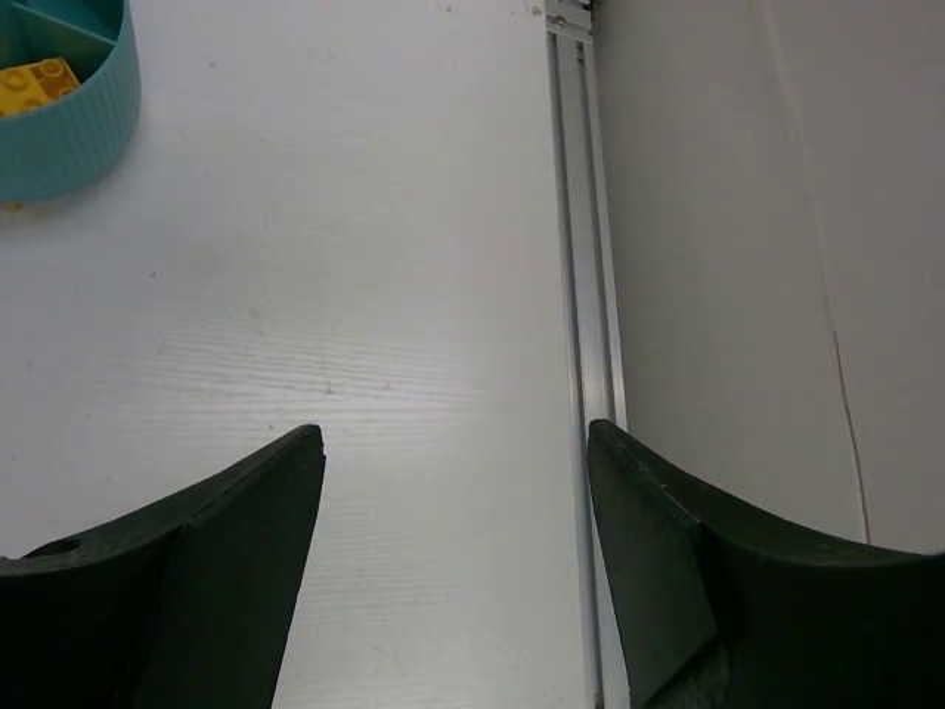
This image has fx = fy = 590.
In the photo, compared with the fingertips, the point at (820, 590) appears lower.
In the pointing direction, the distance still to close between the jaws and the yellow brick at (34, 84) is 7.7 in.
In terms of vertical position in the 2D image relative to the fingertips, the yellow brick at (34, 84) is further up.
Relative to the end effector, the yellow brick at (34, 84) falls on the left.
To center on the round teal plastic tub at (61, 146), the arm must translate left.
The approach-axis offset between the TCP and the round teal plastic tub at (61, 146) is 6.9 in.
